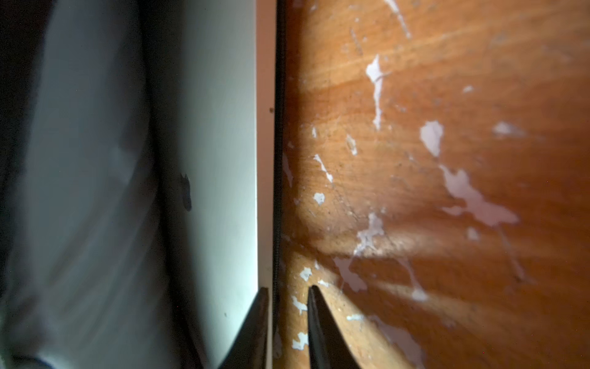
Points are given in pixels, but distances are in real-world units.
The distance from the point at (316,166) to the point at (344,280) is 0.051 metres.
The camera is separated from the point at (325,208) by 0.099 metres.
Judging by eye, the point at (344,280) is 0.097 metres from the camera.
The straight-line distance between the point at (325,208) and the point at (339,103) is 0.044 metres.
The depth of the point at (324,12) is 0.083 metres.
The depth at the point at (339,103) is 0.085 metres.
The distance from the camera to the point at (313,92) is 0.093 metres.
